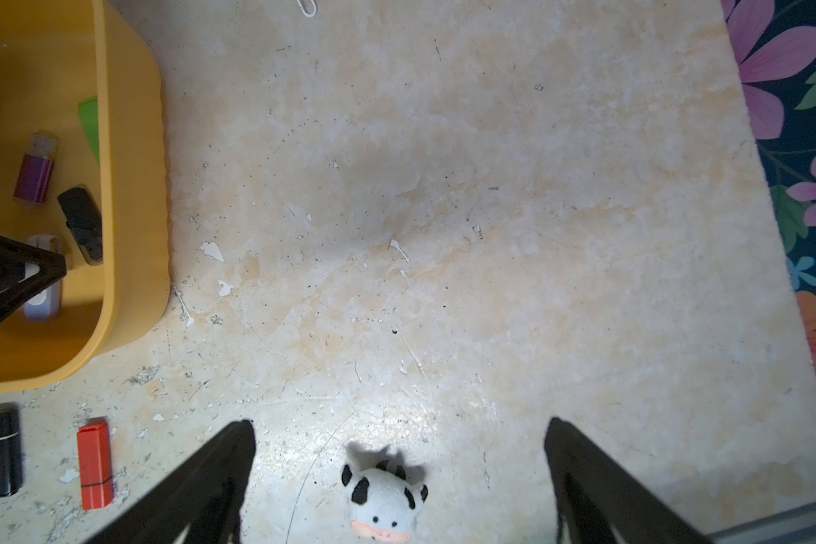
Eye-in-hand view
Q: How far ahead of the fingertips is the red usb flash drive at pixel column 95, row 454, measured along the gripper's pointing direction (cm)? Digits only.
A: 7.9
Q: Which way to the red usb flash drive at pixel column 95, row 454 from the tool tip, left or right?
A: left
